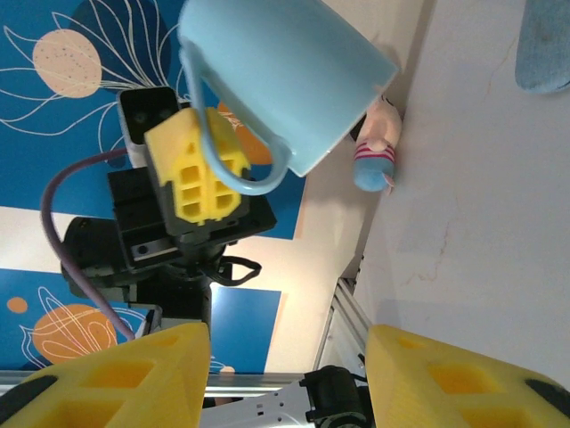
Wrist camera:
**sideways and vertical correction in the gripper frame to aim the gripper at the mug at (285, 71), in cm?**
0.1 cm to the left / 5.8 cm up

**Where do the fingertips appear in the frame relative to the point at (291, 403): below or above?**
above

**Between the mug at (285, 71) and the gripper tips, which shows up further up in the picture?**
the mug at (285, 71)

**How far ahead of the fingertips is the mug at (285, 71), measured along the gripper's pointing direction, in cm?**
11.1 cm

